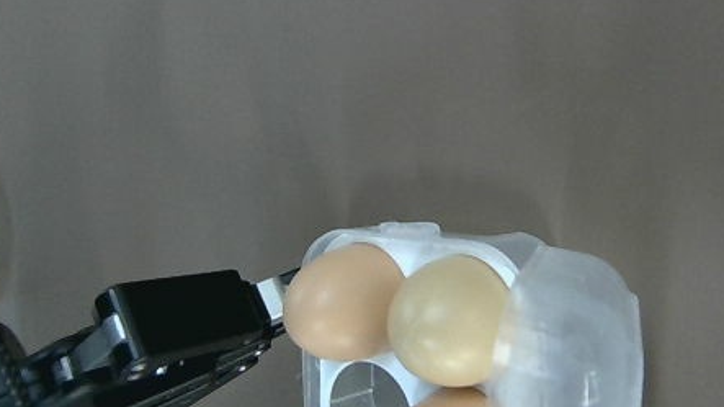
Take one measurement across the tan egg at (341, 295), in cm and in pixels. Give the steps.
Physical size ≈ 4.1 cm
Opposite edges: (328, 359), (353, 244)
Size in pixels = √((353 - 328)² + (359 - 244)²) = 118 px
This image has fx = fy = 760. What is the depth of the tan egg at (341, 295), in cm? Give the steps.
Depth = focal length · physical size / size in pixels = 760 · 4.1 / 118 = 26.4 cm
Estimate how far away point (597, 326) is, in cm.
23.0
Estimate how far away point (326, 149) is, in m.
0.347
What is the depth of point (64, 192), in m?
0.510
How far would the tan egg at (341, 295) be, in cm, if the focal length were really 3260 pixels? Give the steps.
Depth = focal length · physical size / size in pixels = 3260 · 4.1 / 118 = 113.3 cm
